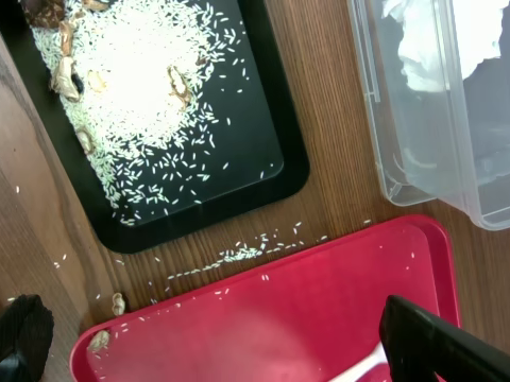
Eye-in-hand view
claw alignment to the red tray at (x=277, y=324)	6.7 cm right / 22.1 cm down
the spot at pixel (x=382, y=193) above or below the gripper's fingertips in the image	above
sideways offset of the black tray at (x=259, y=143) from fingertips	4.0 cm right
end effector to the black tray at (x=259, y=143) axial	23.5 cm
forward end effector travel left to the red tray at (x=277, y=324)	20.1 cm
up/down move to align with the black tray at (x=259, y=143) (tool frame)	2.8 cm down
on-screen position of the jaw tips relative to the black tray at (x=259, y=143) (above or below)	below
